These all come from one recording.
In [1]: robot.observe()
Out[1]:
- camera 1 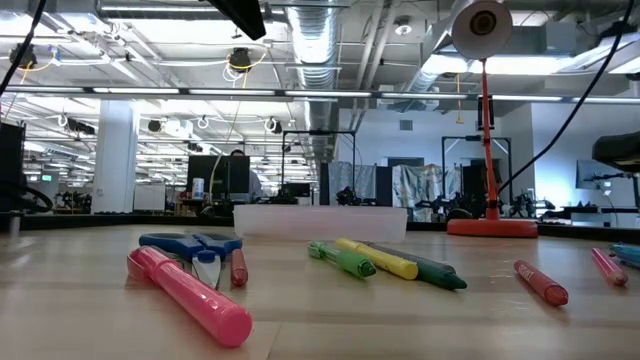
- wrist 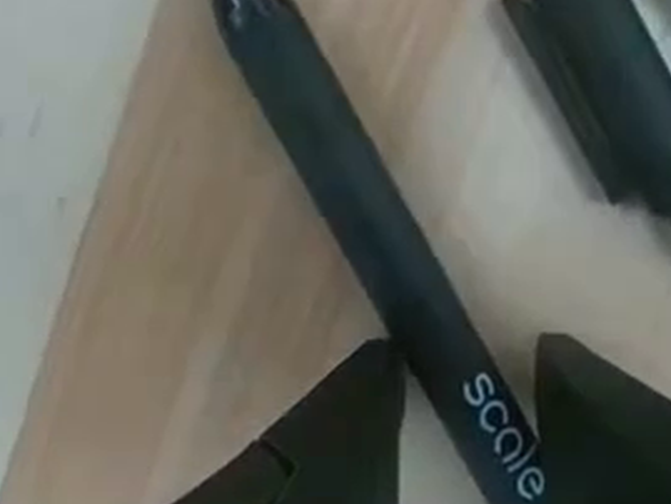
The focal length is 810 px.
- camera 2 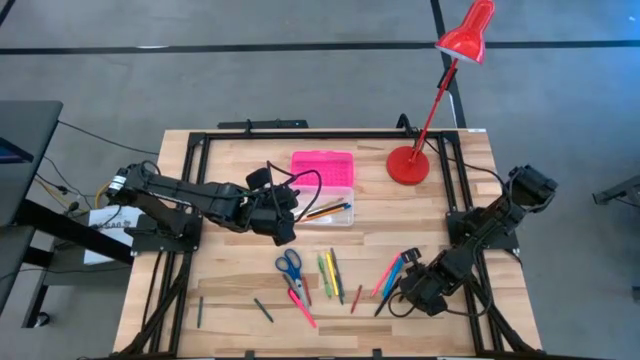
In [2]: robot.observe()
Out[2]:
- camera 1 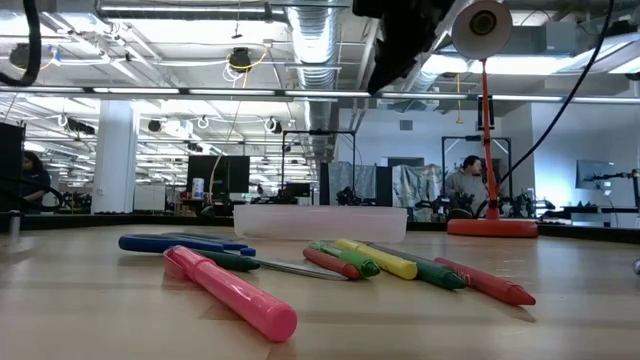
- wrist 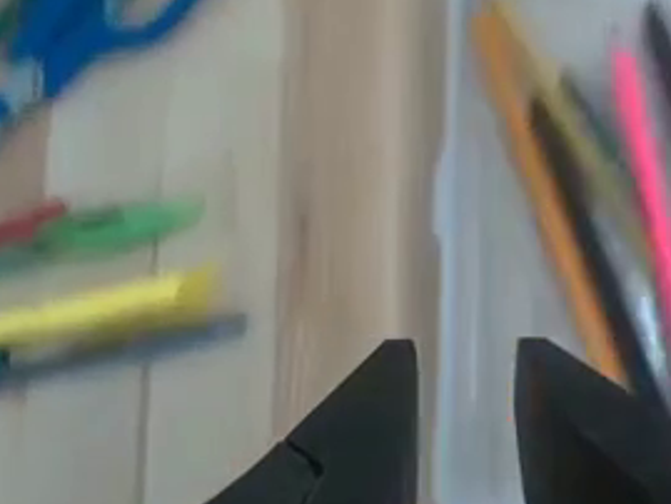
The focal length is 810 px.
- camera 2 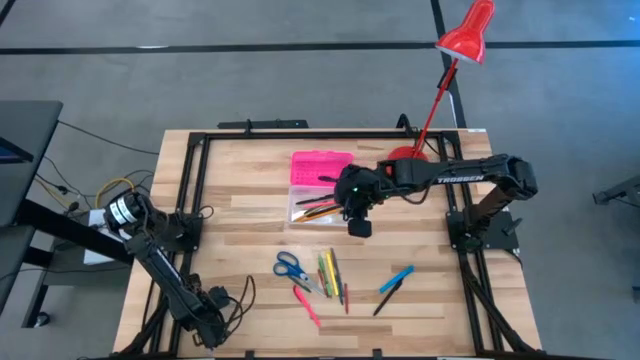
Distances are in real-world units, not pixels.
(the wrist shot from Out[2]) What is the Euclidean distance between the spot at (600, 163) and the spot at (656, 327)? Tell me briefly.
Approximately 6.2 centimetres.
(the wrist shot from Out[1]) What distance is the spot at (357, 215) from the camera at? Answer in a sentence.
Its depth is about 9.2 centimetres.
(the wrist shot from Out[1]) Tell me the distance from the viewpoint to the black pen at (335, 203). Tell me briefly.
9.2 centimetres, roughly.
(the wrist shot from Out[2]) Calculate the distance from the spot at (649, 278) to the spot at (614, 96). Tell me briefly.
Looks like 6.9 centimetres.
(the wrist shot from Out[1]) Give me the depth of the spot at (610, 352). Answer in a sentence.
It's 10.0 centimetres away.
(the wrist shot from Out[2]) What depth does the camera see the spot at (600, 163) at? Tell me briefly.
Maybe 28.5 centimetres.
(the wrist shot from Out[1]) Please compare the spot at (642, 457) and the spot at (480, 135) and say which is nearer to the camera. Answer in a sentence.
The spot at (642, 457) is closest.
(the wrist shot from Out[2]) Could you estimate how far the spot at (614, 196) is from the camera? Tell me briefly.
About 28.3 centimetres.
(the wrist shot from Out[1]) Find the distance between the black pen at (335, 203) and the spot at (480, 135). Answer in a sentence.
I'd say 1.9 centimetres.
